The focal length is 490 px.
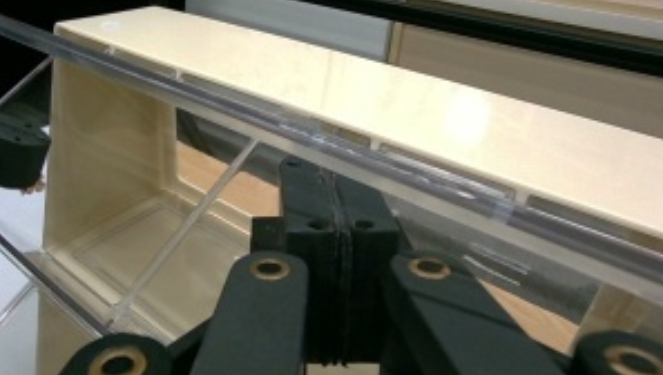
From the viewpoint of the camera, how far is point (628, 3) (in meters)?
1.148

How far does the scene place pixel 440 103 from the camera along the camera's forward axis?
173 millimetres

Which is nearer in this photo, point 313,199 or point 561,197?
point 313,199

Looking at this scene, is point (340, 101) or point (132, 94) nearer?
point (340, 101)

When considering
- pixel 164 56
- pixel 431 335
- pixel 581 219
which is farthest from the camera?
pixel 164 56

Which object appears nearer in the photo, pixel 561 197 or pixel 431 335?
pixel 431 335

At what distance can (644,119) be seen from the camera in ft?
4.176

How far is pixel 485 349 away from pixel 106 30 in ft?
0.728

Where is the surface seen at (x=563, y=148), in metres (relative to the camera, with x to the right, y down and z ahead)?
(0.068, -0.012, 0.152)

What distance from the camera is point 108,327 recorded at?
0.140m

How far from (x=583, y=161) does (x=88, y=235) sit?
0.248m

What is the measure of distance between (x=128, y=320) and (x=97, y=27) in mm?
146

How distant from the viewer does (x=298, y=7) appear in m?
1.655

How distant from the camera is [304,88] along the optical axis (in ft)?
0.576

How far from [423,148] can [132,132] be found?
0.638ft

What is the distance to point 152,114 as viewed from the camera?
280 mm

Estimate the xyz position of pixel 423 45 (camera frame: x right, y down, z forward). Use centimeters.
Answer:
(27.1, -42.8, 147.4)

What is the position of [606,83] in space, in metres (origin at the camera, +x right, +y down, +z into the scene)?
(0.681, -0.262, 1.279)

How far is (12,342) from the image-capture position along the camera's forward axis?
0.256 meters

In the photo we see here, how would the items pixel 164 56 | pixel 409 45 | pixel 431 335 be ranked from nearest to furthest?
pixel 431 335 < pixel 164 56 < pixel 409 45

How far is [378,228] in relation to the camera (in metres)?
0.084

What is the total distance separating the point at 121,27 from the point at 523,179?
0.190m

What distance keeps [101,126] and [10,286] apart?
24.3cm
